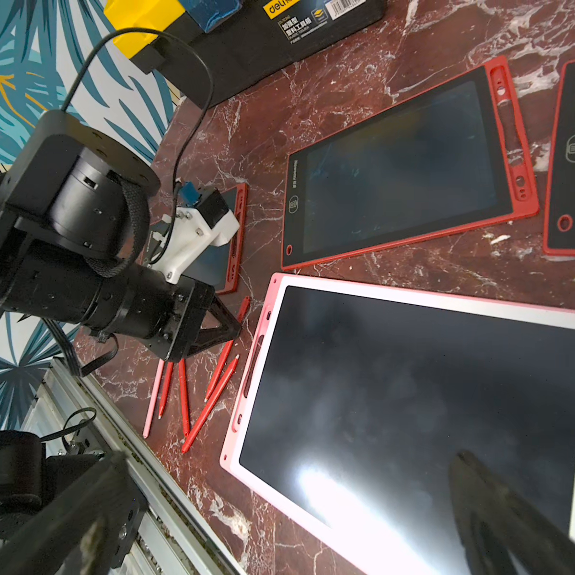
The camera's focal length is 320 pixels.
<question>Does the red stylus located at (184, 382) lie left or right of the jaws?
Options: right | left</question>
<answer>left</answer>
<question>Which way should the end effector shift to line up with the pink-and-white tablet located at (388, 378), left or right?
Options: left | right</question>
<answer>right</answer>
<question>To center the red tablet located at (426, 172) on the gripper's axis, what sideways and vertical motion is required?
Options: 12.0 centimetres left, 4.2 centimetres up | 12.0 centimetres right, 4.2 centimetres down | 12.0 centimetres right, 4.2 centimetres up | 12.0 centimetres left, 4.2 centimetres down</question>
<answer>12.0 centimetres right, 4.2 centimetres up</answer>
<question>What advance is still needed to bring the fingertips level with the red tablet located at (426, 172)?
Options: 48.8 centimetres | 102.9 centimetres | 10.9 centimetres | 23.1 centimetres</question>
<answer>23.1 centimetres</answer>
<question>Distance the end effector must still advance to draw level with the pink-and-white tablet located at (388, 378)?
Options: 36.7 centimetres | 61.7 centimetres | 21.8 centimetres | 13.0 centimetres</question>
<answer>13.0 centimetres</answer>
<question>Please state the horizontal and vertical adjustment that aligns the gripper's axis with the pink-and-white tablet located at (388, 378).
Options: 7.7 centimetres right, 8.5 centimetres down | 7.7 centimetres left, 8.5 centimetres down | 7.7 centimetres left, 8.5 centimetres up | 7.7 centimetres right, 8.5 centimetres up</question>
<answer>7.7 centimetres right, 8.5 centimetres down</answer>
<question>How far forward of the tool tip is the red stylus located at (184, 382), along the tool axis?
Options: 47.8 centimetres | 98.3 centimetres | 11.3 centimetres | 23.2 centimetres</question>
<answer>23.2 centimetres</answer>
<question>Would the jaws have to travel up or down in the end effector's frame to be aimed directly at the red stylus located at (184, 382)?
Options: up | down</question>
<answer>down</answer>
